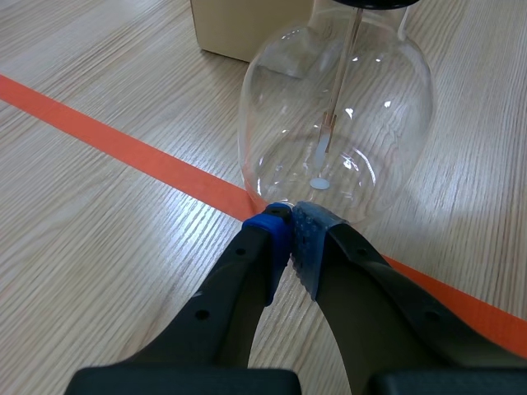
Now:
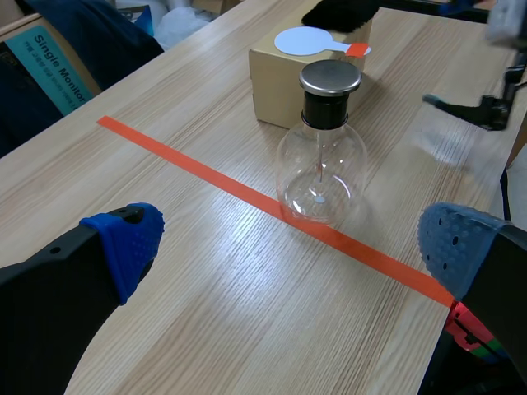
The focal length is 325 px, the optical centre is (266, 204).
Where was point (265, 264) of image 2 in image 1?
hidden
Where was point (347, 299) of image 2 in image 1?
out of view
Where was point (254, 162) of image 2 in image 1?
[197, 119]
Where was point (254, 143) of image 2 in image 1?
[196, 88]
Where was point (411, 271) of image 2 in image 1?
[510, 321]
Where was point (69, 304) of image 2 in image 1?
on the gripper
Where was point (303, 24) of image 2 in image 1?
out of view
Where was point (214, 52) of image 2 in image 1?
out of view
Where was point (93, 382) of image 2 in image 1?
out of view
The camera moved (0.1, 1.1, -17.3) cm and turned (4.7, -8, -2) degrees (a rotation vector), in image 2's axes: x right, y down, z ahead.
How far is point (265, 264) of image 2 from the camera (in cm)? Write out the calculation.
In image 1: hidden, so can't triangulate
Estimated depth: about 32.9 cm
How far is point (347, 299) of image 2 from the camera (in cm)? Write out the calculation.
In image 1: out of view, so can't triangulate
Estimated depth: about 29.9 cm
